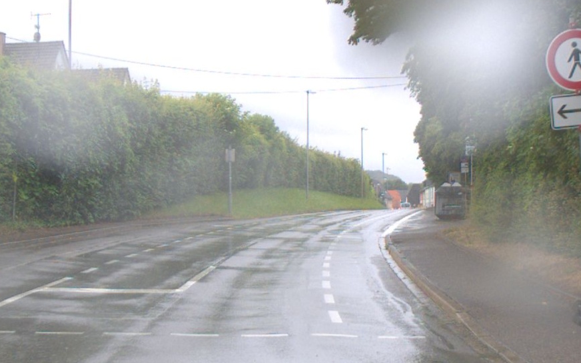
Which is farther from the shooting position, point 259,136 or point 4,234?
point 259,136

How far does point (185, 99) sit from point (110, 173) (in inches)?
540

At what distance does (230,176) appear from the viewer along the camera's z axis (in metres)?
51.1

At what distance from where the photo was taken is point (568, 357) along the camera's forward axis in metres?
9.91

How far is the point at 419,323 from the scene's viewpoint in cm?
1113

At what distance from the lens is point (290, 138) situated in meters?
77.7

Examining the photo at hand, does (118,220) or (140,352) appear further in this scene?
(118,220)

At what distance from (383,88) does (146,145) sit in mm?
31207

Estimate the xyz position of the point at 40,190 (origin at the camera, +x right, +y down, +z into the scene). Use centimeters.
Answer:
(-726, 23, 3123)

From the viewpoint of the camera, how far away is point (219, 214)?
164 ft

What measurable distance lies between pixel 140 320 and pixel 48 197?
2058 centimetres

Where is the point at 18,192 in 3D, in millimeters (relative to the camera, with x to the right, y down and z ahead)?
(-7630, 309, 30127)

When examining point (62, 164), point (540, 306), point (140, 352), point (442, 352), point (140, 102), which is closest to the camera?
point (140, 352)

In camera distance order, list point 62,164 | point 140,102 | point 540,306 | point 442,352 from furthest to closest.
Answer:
point 140,102, point 62,164, point 540,306, point 442,352

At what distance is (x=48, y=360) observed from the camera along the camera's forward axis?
3130 cm

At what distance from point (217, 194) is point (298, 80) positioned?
4391 cm

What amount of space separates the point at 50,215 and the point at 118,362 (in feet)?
79.4

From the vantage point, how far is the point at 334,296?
49.6 ft

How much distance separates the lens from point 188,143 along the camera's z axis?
47.3m

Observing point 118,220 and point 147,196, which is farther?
point 147,196

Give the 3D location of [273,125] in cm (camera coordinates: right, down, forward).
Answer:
(-108, -337, 6829)

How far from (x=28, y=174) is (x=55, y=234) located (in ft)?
6.21

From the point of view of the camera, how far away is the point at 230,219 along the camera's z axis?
5062 cm
